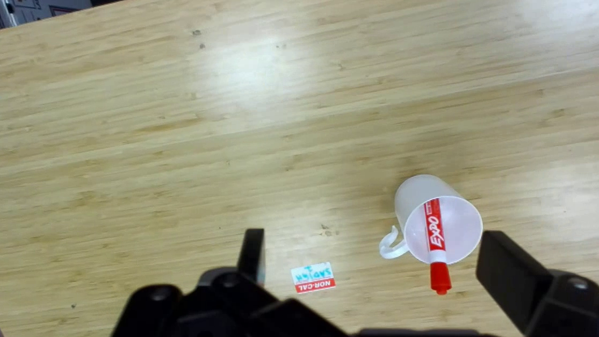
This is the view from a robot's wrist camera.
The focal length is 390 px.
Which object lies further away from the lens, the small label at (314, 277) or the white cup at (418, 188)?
the small label
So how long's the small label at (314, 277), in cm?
5.2 centimeters
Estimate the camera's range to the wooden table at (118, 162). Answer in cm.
46.7 centimeters
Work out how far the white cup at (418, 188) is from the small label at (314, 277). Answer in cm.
18.1 centimeters
